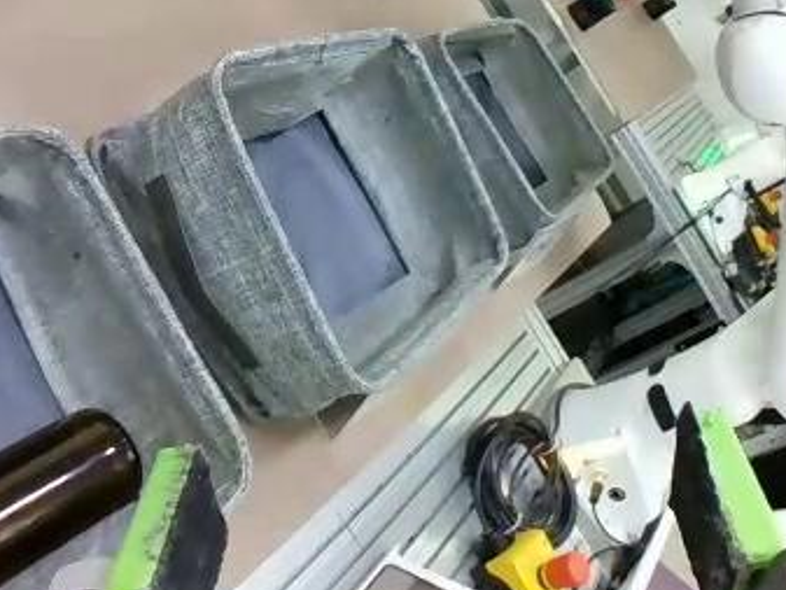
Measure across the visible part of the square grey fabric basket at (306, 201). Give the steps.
True size ≈ 22.6 cm
Opposite edges: (227, 56), (404, 366)
Apparent size = √((404 − 227)² + (366 − 56)²) = 357 px
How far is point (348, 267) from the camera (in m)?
0.67
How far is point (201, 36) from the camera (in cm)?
67.3
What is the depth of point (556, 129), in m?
1.06
